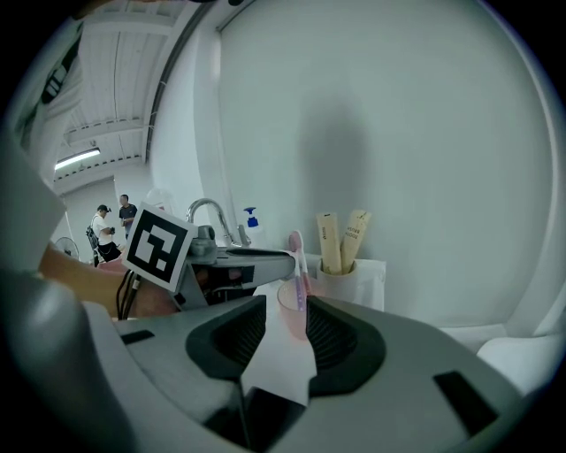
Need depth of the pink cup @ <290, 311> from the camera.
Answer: approx. 17.0 centimetres
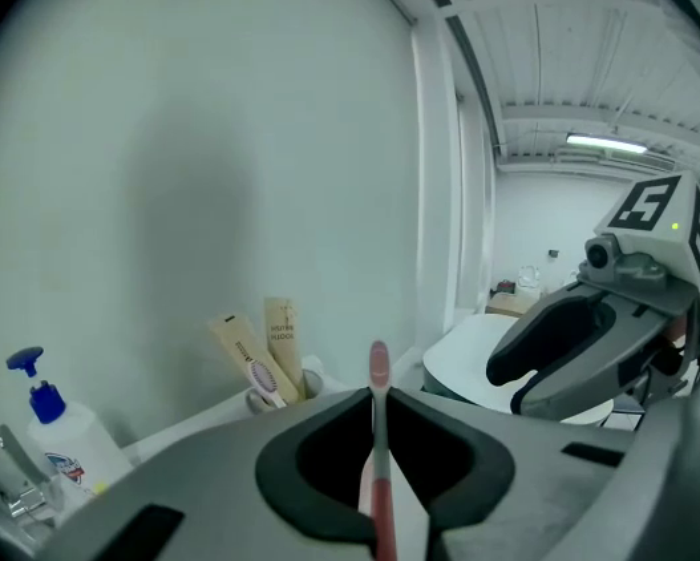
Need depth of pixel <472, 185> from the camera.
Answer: approx. 156.1 centimetres
